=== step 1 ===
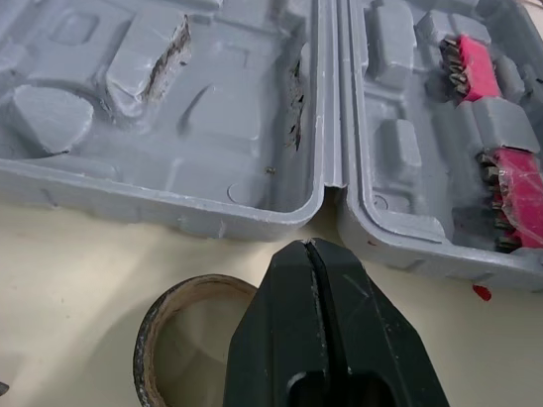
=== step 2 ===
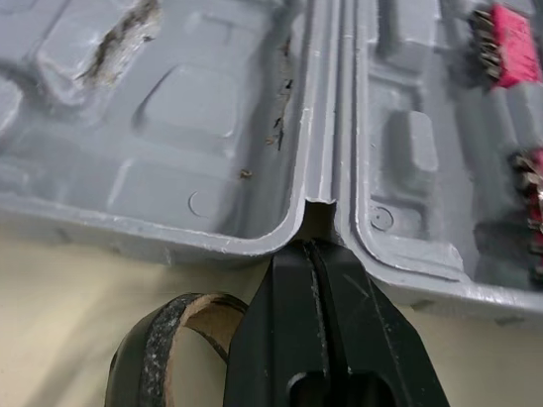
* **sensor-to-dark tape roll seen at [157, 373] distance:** 59 mm
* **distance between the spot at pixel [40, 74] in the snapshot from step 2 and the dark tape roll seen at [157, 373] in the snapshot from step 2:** 87 mm
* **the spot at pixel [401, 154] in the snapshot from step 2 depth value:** 120 mm
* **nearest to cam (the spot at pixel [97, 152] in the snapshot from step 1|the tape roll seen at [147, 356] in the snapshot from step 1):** the tape roll seen at [147, 356] in the snapshot from step 1
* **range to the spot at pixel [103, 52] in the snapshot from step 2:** 113 mm
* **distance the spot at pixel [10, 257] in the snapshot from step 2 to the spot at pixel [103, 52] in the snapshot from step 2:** 62 mm
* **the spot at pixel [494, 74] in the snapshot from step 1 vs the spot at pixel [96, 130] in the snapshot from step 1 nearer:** the spot at pixel [96, 130] in the snapshot from step 1
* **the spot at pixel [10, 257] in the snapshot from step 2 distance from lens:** 93 mm
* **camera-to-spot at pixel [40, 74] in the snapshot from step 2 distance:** 104 mm
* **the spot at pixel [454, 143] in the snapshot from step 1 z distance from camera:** 173 mm
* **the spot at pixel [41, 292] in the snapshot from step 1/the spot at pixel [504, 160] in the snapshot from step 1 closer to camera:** the spot at pixel [41, 292] in the snapshot from step 1
